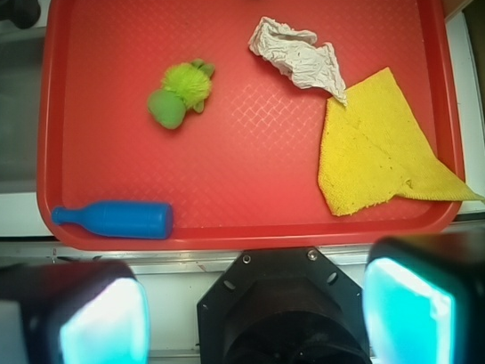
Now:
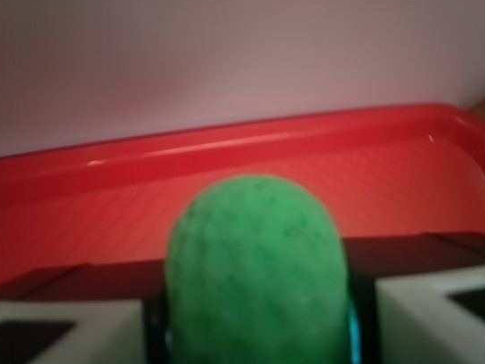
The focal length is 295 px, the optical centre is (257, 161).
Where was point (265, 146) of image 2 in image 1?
out of view
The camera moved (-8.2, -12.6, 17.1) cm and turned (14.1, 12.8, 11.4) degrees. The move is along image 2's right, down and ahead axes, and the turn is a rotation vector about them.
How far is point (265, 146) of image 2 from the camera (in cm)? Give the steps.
Same point in image 1: out of view, so can't triangulate
Estimated depth ~ 17.6 cm
